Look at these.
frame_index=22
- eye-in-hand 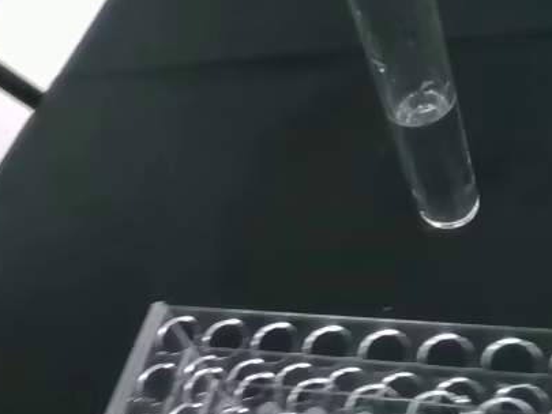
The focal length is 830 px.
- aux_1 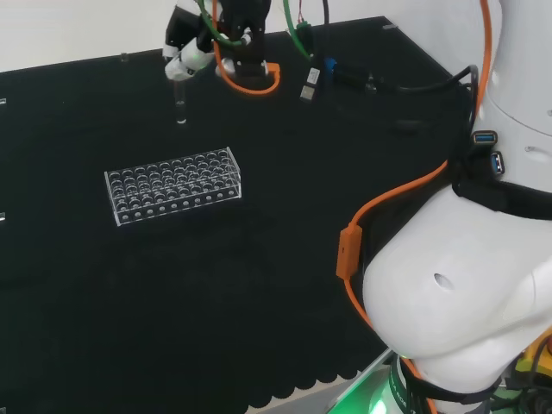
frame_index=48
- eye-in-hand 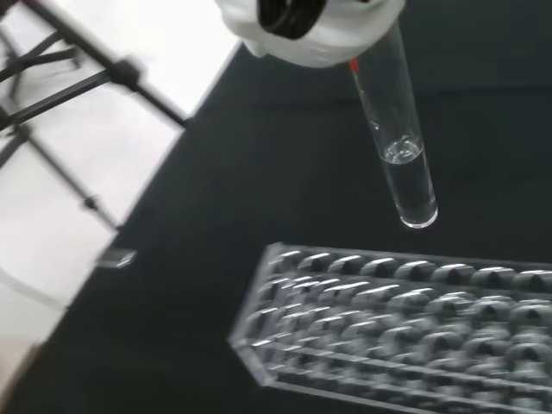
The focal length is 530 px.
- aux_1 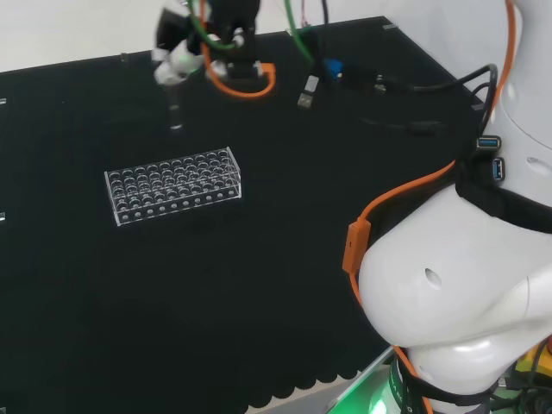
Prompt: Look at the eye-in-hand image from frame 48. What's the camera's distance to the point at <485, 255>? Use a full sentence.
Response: Measured from the camera, the point at <485, 255> is 42.4 centimetres away.

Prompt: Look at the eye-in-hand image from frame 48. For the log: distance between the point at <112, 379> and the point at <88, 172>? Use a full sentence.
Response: In the real scene, the point at <112, 379> and the point at <88, 172> are separated by 155.8 centimetres, point to point.

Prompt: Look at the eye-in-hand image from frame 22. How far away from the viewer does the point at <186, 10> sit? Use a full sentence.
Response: In camera coordinates, the point at <186, 10> has a depth of 69.2 centimetres.

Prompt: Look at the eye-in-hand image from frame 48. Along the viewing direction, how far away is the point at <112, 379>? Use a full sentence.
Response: Along the camera's viewing axis, the point at <112, 379> is 45.0 centimetres out.

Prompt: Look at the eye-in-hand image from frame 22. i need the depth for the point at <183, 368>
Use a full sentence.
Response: From where the picture was taken, the point at <183, 368> is about 42.9 centimetres away.

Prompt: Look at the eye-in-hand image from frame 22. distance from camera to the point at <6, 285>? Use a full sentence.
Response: Looking through the camera, the point at <6, 285> is about 52.8 centimetres away.

